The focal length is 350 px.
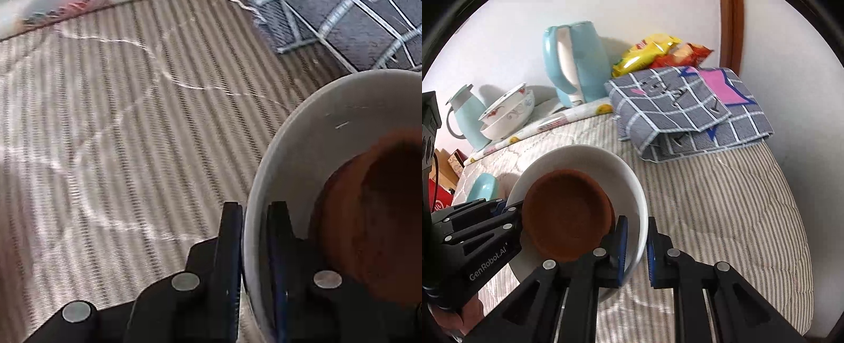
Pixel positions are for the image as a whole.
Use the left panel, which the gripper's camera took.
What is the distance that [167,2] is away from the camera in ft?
0.881

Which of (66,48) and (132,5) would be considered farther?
(132,5)

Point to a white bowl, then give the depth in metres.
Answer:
(373, 114), 0.124 metres

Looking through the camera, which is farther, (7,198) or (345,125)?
(7,198)

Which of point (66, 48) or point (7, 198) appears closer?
point (7, 198)

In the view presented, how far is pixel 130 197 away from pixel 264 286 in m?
0.128

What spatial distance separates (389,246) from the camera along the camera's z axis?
0.122 metres

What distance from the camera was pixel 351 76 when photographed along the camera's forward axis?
0.108 metres

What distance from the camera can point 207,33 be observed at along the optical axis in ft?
0.838

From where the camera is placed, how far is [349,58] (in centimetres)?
20.3

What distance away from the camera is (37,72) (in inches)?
9.27

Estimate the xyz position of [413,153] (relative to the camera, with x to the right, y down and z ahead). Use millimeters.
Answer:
(71, -5, 110)

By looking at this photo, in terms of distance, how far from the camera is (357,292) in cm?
7.3

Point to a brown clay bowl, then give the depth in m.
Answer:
(408, 217), 0.121 m

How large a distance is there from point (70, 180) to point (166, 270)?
0.079 meters

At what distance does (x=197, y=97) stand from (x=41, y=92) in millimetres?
115

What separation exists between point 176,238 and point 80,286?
6.2cm

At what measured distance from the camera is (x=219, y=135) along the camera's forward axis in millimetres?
220

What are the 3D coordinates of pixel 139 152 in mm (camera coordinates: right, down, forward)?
(-44, -11, 214)
